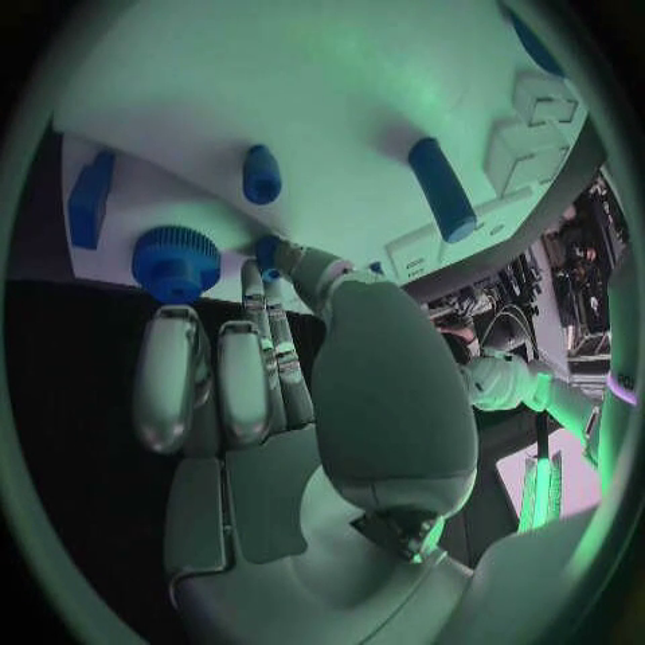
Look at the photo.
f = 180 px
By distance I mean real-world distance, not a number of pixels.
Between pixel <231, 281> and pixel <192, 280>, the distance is 6 centimeters.
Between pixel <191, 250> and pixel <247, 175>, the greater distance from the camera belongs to pixel <191, 250>.
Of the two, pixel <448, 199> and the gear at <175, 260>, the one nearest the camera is pixel <448, 199>.
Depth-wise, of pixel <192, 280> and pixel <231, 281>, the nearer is pixel <192, 280>.
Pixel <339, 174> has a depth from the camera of 7 centimeters.
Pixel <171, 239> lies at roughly 8 centimeters from the camera.
